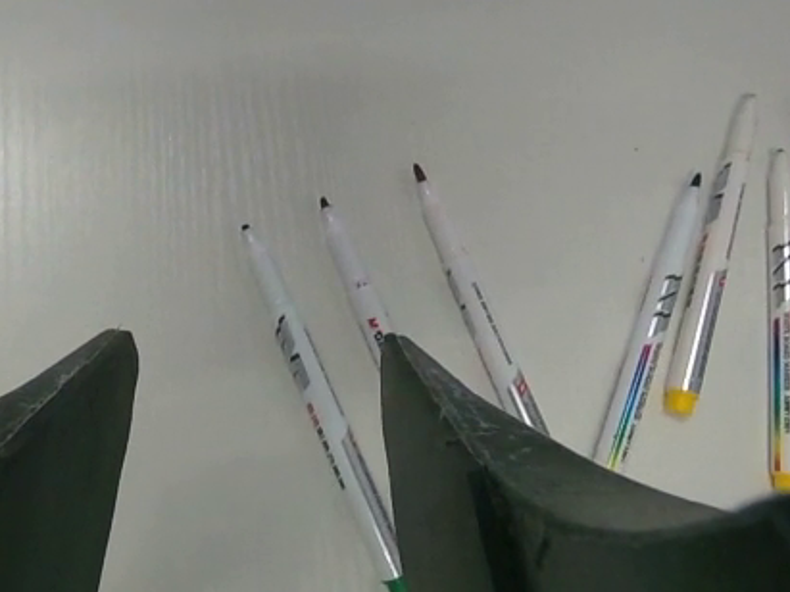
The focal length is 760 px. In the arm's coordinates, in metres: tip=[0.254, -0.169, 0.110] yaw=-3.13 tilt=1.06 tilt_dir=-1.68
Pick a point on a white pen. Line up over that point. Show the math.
White pen: pixel (508, 379)
Going straight down, the gripper lands at: (232, 371)
Offset right in the image ≈ 0.093 m
Offset up in the image ≈ -0.003 m
Image right, in the arm's axes = (cos(yaw), sin(yaw)) = (cos(-3.13), sin(-3.13)) = (-1.000, -0.012)
Image up, in the arm's axes = (-sin(yaw), cos(yaw)) = (0.012, -1.000)
Move = offset right · image right + offset up · image up = 0.093 · (-1.000, -0.012) + (-0.003) · (0.012, -1.000) = (-0.093, 0.002) m
New position = tip + move = (0.254, -0.169) + (-0.093, 0.002) = (0.161, -0.167) m
Length of the move = √((-0.093)² + 0.002²) = 0.093 m
Lined up before moving (within 0.02 m)? 0.093 ≥ 0.02, so no
